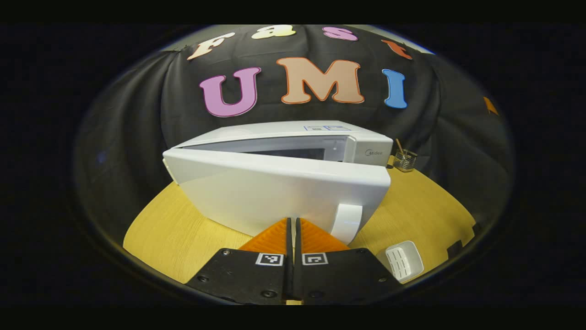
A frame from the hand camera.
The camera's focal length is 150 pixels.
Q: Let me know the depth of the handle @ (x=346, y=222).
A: 11.8 cm
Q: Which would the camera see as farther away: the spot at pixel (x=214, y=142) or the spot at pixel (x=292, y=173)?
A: The spot at pixel (x=214, y=142)
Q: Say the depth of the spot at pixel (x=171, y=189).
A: 45.6 cm
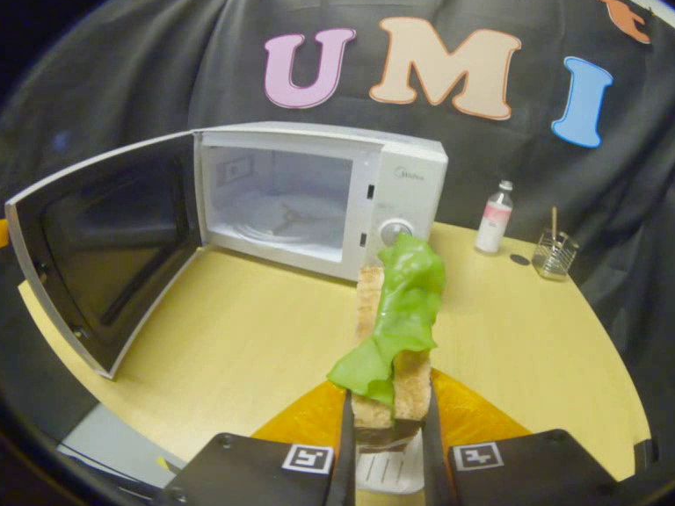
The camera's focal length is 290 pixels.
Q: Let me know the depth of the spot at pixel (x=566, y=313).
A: 40.1 cm
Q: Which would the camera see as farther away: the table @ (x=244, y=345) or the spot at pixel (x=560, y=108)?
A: The spot at pixel (x=560, y=108)
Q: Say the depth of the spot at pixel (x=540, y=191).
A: 58.8 cm
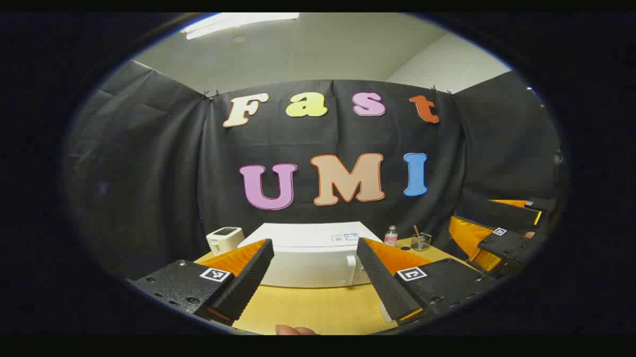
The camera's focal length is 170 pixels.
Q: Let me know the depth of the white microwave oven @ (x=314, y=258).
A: 42.4 cm
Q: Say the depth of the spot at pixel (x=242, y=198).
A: 78.6 cm
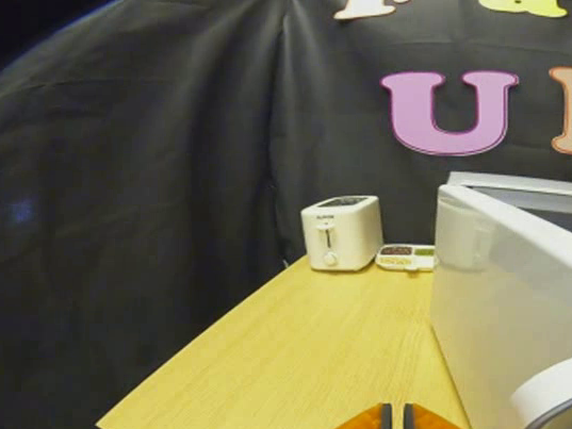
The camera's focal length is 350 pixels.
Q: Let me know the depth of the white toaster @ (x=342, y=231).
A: 63.1 cm
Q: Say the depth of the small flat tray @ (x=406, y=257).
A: 65.4 cm
